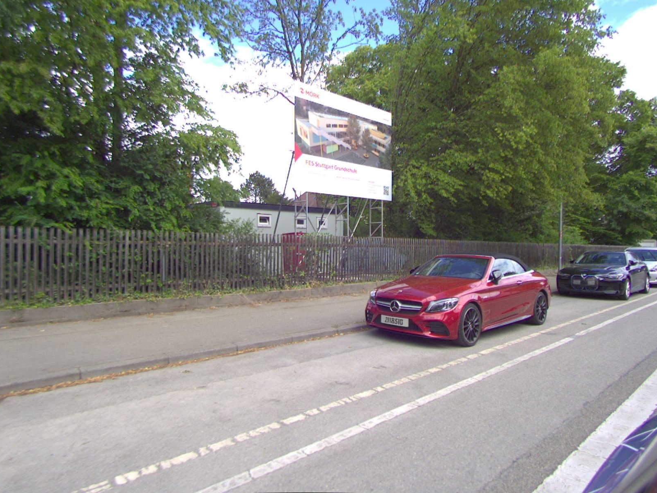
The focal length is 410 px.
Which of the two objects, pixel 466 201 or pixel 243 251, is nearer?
pixel 243 251

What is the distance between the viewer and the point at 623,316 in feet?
30.2

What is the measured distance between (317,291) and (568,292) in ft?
29.1

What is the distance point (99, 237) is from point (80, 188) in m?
0.86

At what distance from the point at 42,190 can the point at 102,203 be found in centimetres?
102

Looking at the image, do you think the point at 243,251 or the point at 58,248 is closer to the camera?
the point at 58,248

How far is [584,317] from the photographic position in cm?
914

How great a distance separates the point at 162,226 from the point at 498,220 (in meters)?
15.8

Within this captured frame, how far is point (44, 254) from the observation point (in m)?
6.34

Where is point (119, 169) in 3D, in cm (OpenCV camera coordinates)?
(-405, -143, 766)

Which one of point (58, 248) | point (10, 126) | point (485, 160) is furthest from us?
point (485, 160)

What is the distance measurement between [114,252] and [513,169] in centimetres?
1364

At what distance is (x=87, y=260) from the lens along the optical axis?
22.3 feet

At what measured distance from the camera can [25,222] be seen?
6.30 meters

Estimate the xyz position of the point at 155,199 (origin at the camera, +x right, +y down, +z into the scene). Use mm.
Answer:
(-3333, -874, 7675)

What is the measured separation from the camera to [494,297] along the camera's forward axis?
698 cm

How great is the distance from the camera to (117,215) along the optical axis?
7.47m

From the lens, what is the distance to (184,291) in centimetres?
793

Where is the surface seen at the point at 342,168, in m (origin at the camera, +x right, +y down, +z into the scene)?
(0.43, -2.33, 12.72)

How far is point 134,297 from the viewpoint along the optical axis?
287 inches

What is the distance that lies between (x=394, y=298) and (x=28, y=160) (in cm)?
644

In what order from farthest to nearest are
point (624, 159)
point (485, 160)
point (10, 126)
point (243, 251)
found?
point (624, 159) → point (485, 160) → point (243, 251) → point (10, 126)

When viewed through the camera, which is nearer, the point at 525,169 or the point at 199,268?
the point at 199,268
